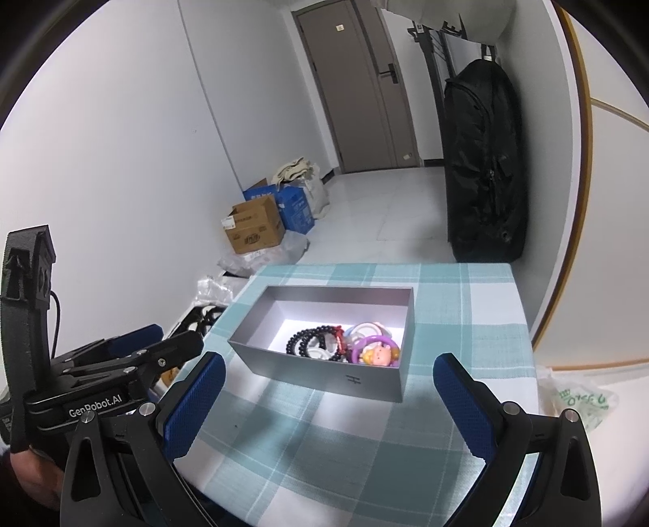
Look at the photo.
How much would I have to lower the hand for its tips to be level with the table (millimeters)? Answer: The drop is 123 mm.
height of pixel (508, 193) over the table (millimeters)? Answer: It's 66 mm up.
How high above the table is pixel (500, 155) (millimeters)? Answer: Its height is 136 mm.
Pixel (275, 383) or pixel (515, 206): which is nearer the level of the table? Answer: Pixel (275, 383) is lower.
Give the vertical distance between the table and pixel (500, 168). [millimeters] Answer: It's 113 mm up.
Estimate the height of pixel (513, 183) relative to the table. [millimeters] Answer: It's 85 mm up.
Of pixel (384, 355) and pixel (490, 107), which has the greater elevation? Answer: It's pixel (490, 107).
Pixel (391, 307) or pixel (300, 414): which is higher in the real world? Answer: It's pixel (391, 307).
